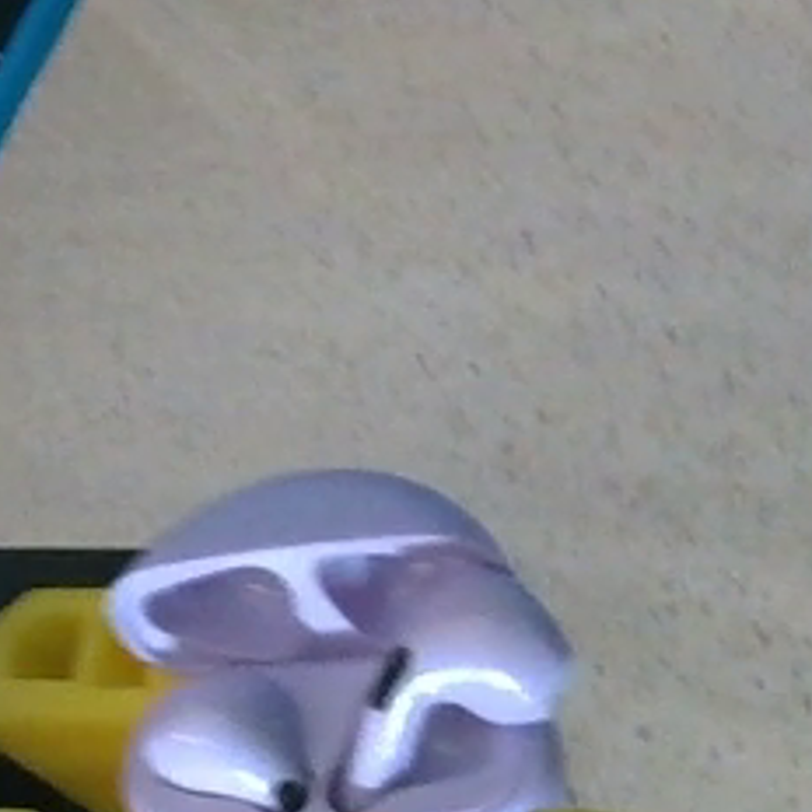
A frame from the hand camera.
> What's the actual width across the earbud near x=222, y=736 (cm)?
1.8
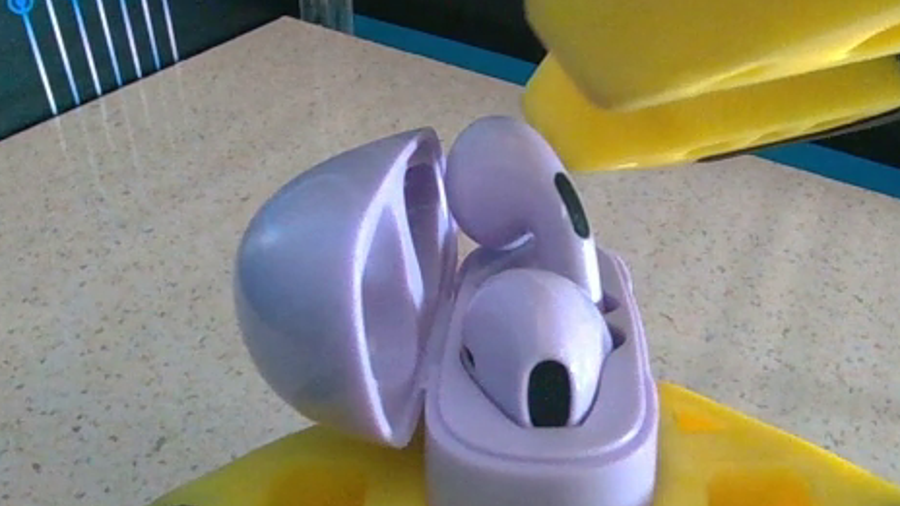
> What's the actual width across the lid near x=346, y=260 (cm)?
2.0
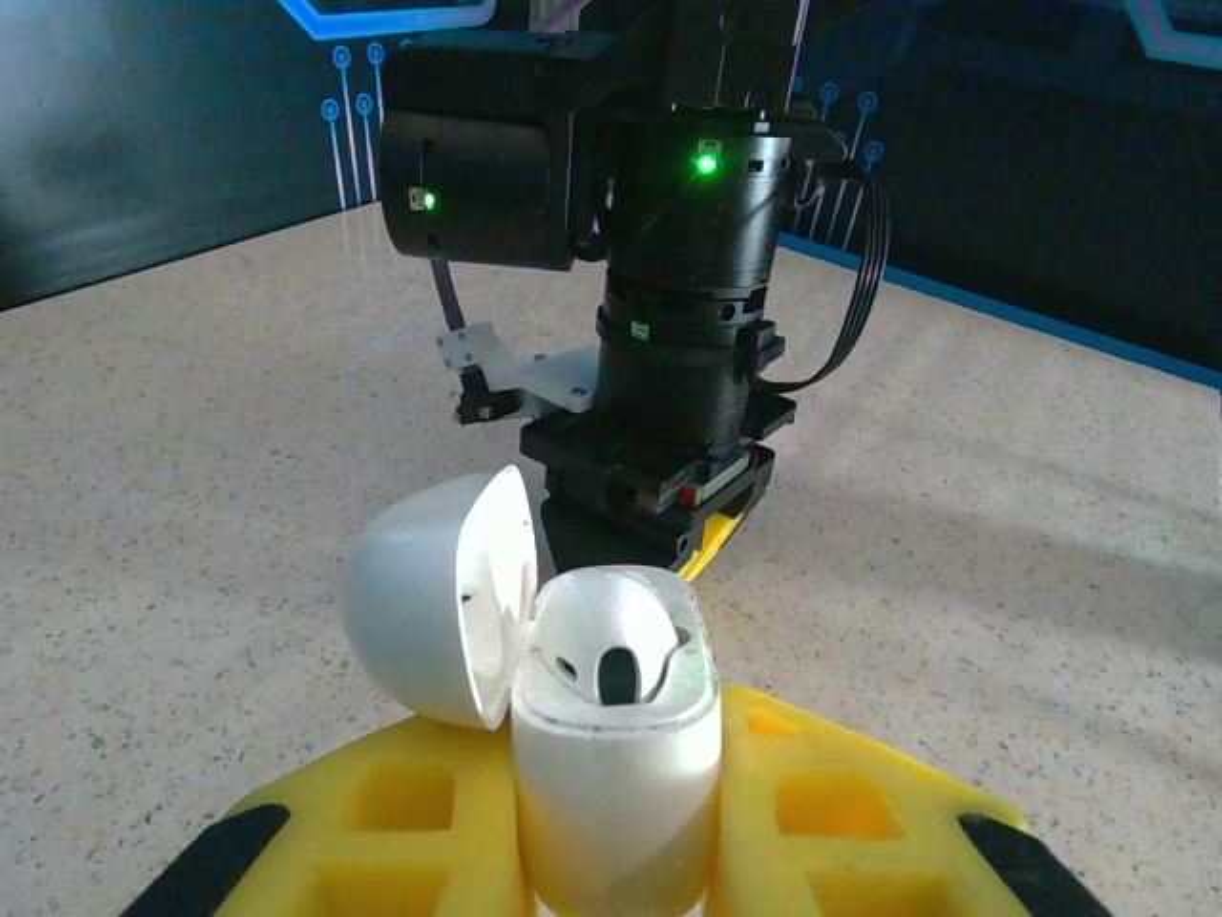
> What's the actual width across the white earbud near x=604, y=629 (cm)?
1.4
